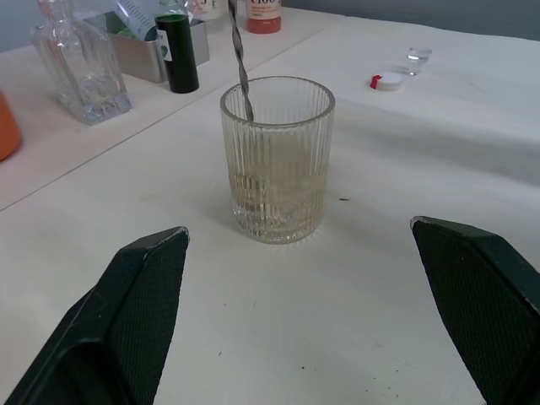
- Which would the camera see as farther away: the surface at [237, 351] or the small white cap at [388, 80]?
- I'd go with the small white cap at [388, 80].
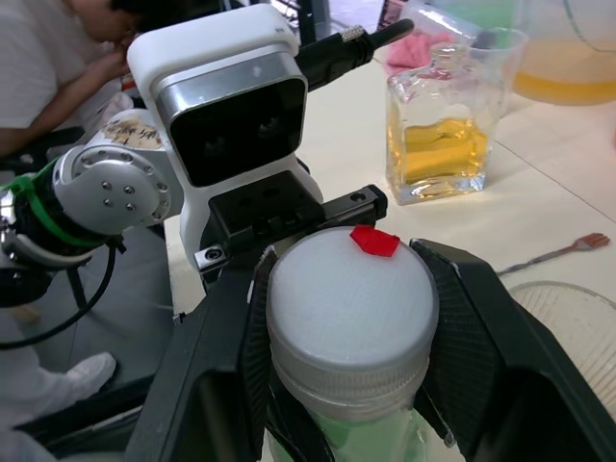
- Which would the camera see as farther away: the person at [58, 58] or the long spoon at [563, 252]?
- I'd go with the person.
